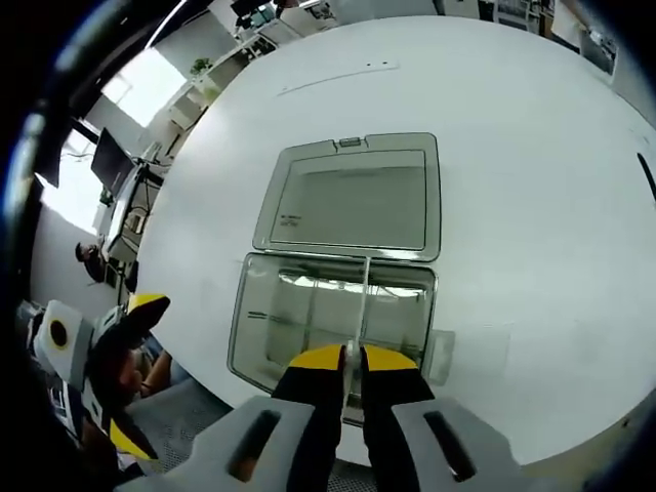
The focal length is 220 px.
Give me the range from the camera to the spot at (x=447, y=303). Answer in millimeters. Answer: Approximately 160 millimeters.
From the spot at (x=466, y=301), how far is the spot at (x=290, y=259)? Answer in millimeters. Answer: The distance is about 154 millimeters.
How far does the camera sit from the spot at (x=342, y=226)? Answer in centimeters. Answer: Estimated at 18.0 centimeters.
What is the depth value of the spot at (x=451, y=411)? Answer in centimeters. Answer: I'd say 4.8 centimeters.
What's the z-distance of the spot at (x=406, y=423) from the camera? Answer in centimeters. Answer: 4.7 centimeters or so.
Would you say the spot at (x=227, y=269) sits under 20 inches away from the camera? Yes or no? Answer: yes
